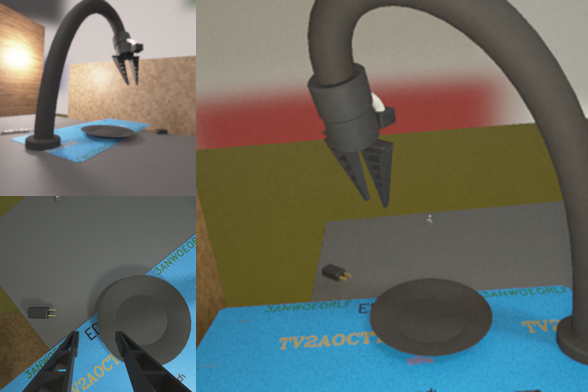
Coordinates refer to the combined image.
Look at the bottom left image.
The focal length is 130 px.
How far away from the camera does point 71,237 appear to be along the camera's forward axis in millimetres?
322

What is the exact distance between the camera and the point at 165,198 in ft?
1.079

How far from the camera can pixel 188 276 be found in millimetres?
307

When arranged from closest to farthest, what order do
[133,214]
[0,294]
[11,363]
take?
[133,214], [11,363], [0,294]

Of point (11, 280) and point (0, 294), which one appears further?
point (0, 294)

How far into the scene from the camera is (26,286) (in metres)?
0.310

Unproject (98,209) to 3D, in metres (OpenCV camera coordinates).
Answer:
(0.000, -0.212, 0.329)

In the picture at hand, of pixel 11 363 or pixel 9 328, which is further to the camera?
pixel 9 328

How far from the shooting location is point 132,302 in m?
0.298

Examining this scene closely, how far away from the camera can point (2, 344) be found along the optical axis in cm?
59.0

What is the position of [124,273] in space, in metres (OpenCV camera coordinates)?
(0.062, -0.049, 0.311)

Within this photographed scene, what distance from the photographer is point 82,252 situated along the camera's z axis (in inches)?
12.50

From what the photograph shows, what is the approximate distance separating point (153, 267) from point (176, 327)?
0.461 feet

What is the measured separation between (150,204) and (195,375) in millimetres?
402

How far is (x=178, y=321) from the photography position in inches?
11.23

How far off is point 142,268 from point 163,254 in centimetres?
6.0

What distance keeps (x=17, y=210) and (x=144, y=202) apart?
327mm

